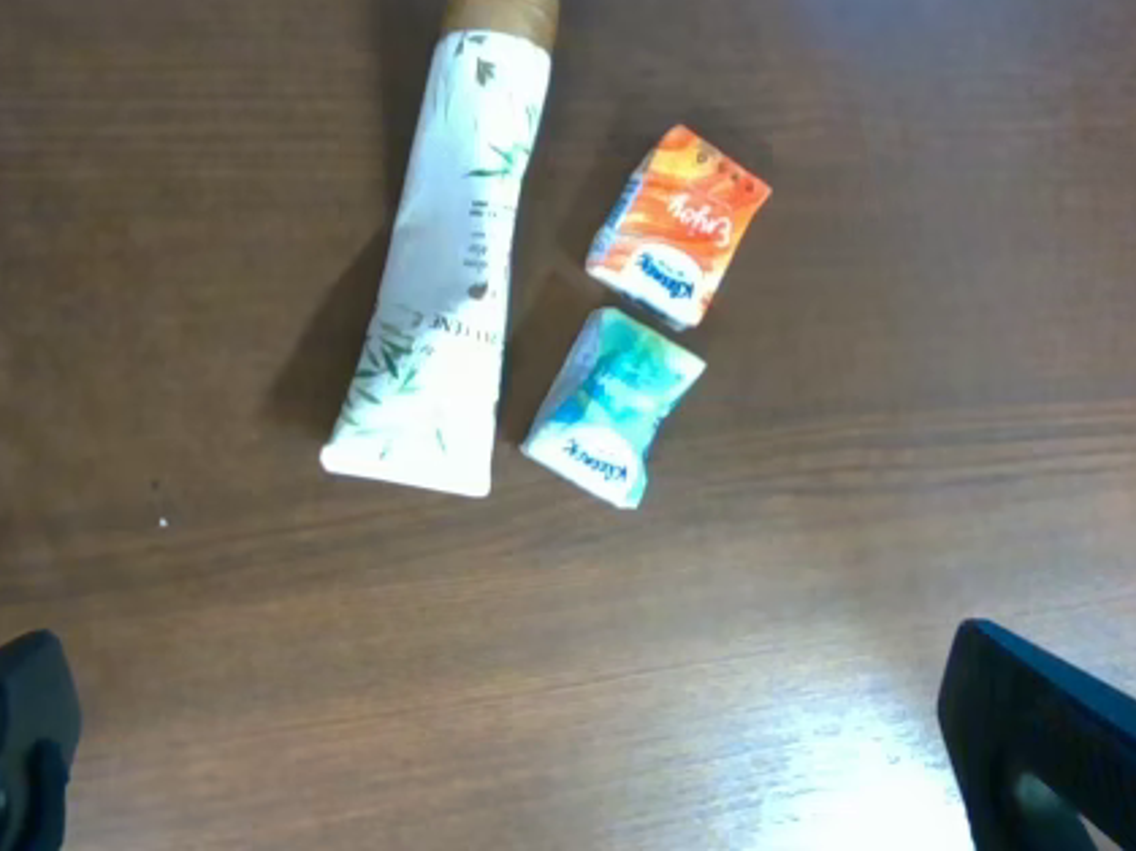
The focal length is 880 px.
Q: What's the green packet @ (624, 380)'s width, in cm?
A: 4.8
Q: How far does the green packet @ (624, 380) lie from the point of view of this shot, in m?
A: 0.365
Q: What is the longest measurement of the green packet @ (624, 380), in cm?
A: 7.1
